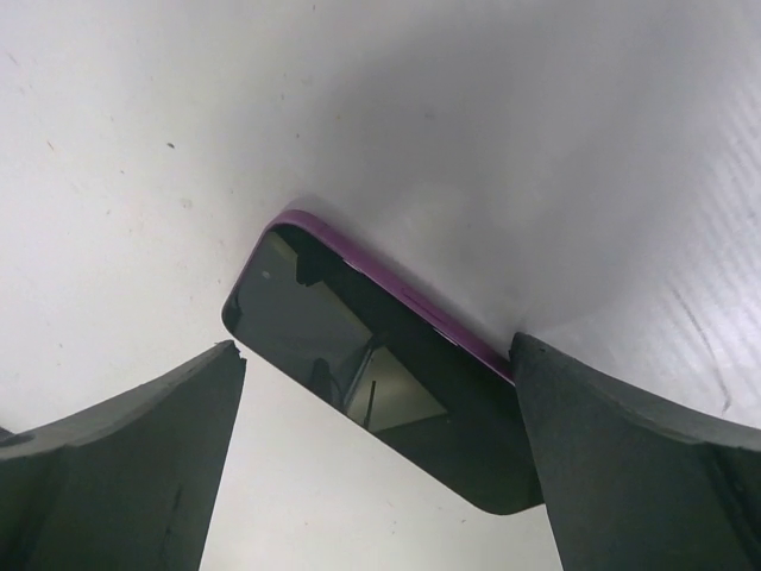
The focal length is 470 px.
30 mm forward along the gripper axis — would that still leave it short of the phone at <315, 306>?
No

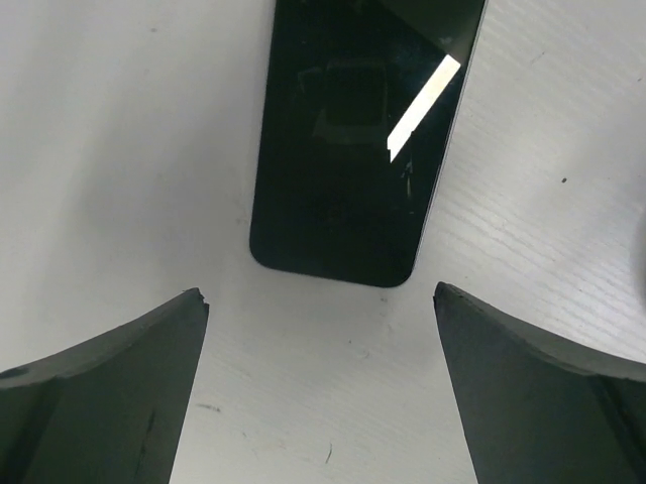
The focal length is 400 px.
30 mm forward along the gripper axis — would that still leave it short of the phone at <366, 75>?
Yes

